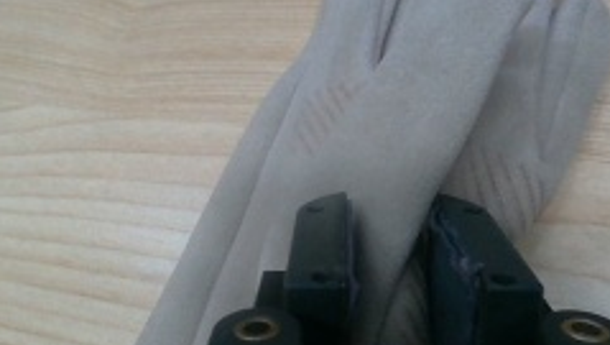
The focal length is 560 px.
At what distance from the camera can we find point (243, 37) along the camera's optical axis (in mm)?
180

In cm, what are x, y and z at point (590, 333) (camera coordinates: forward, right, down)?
(6.6, 3.6, 2.0)

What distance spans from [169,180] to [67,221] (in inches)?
1.13

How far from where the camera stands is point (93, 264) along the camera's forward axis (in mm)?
139

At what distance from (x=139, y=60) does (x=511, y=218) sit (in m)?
0.132

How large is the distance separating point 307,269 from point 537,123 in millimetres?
62

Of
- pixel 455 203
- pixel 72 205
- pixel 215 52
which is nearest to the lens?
pixel 455 203

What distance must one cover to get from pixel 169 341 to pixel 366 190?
0.150 feet

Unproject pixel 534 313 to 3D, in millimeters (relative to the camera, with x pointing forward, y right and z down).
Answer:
(68, 29, 18)

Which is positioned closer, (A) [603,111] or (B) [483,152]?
(B) [483,152]

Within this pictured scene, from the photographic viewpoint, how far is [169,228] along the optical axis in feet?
0.463

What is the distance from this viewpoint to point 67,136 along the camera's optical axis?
169 millimetres

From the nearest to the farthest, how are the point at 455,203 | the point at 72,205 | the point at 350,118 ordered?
the point at 455,203, the point at 350,118, the point at 72,205

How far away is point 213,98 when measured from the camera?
0.166m

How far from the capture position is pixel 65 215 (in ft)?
0.494

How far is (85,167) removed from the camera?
0.160 metres

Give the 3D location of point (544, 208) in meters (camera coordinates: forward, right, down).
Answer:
(0.107, 0.048, 0.007)

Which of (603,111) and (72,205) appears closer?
(603,111)

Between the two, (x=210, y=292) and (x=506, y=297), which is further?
(x=210, y=292)

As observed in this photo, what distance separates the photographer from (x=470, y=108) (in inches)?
3.86

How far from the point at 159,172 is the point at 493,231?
9.8cm

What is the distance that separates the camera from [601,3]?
139 mm

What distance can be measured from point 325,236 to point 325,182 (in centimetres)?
2.5
